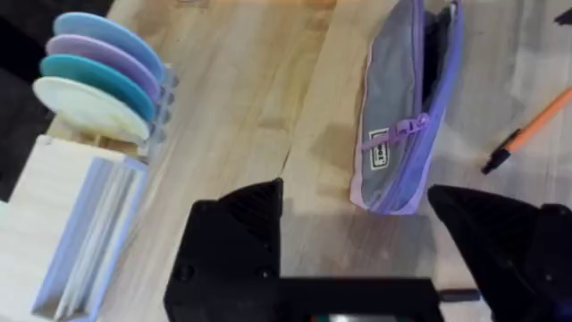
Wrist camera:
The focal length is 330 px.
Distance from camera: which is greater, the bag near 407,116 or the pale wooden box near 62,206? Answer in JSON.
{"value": "pale wooden box"}
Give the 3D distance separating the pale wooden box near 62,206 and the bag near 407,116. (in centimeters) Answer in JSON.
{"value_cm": 35.5}
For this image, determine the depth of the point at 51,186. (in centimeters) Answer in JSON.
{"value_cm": 34.9}
